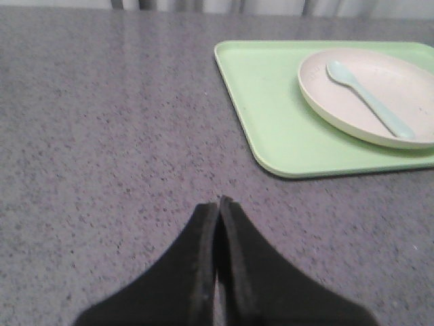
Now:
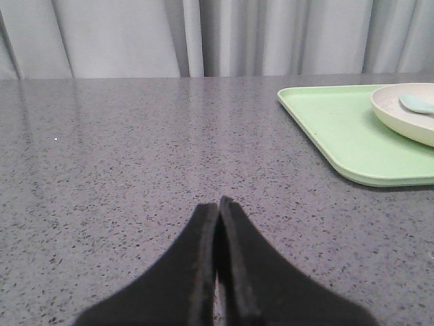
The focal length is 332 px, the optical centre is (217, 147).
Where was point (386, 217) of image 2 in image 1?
[288, 211]
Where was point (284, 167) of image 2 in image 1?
[211, 151]
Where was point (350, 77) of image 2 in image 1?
[291, 21]
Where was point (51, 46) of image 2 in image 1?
out of view
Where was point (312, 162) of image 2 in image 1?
[237, 145]
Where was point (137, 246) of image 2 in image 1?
[72, 252]
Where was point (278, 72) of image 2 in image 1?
[219, 7]
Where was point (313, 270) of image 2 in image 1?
hidden
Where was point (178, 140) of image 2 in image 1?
[110, 112]
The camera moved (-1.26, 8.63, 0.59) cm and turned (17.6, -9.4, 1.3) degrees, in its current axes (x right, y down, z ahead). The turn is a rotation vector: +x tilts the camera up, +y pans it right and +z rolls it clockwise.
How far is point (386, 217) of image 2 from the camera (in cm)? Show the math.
Same point in image 1: (288, 211)
Lens distortion: small
Without the rotation = (288, 211) rotated by (-17.6, 9.4, -1.3) degrees = (364, 332)
Parallax in y = 332 - 217 = 115 px
Pixels from centre = 332 - 147 = 185 px
Depth = (focal length * move down - pixels from centre * move ahead) / parallax = (332 * 8.63 - 185 * 0.59) / 115 = (2865.16 - 109.15) / 115 = 2756.01 / 115 = 24.0 cm
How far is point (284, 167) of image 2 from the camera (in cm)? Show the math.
Same point in image 1: (211, 151)
Lens distortion: small
Without the rotation = (211, 151) rotated by (-17.6, 9.4, -1.3) degrees = (269, 257)
Parallax in y = 257 - 167 = 90 px
Pixels from centre = 257 - 147 = 110 px
Depth = (focal length * move down - pixels from centre * move ahead) / parallax = (332 * 8.63 - 110 * 0.59) / 90 = (2865.16 - 64.9) / 90 = 2800.26 / 90 = 31.1 cm
